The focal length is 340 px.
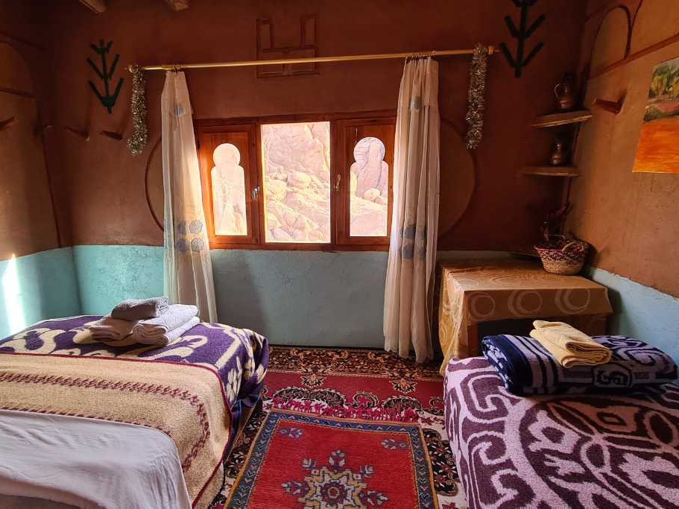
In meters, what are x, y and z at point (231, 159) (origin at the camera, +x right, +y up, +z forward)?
(-0.94, 0.82, 2.94)

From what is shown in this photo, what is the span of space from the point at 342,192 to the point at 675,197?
197cm

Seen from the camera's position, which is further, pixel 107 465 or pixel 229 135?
pixel 229 135

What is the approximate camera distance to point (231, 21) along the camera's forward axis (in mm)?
2720

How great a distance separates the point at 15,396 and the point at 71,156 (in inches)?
103

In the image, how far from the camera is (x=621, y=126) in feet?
6.77

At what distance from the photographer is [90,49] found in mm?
2919

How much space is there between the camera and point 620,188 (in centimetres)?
208

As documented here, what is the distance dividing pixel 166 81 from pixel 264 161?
0.99m

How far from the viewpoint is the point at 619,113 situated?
2.08 m

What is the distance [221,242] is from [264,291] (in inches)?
23.2

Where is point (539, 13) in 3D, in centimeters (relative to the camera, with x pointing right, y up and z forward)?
(143, 172, 250)

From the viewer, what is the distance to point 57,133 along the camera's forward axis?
3070 mm

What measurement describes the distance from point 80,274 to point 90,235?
16.6 inches

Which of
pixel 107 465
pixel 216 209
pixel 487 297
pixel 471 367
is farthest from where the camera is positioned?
pixel 216 209

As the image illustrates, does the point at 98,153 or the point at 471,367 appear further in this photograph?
the point at 98,153

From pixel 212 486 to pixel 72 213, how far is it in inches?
118

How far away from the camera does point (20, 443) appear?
1.06m

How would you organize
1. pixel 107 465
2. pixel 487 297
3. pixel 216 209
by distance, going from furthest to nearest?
pixel 216 209
pixel 487 297
pixel 107 465

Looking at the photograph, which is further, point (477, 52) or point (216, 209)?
point (216, 209)

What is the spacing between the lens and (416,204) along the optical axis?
105 inches

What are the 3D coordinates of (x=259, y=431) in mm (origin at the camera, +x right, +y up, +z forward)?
(-475, -1044, 2015)

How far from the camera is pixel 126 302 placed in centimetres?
194
